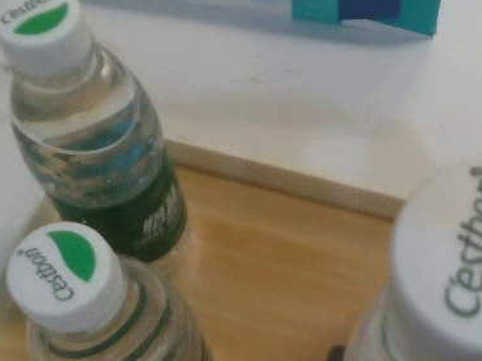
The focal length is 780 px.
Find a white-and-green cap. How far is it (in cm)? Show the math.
Location: (64, 276)
Opposite edges: (29, 234), (103, 324)
Size in the image = √((103 − 29)² + (324 − 234)²) = 117 px
True size ≈ 3.6 cm
Distance = focal length × true size ÷ size in the image = 780 × 3.6 ÷ 117 = 24.0 cm
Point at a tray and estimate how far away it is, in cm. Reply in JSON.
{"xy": [279, 270], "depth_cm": 44.9}
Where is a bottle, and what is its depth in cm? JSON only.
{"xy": [122, 357], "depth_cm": 26.8}
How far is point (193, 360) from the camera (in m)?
0.306
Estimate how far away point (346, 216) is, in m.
0.466
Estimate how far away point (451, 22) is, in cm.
53.6
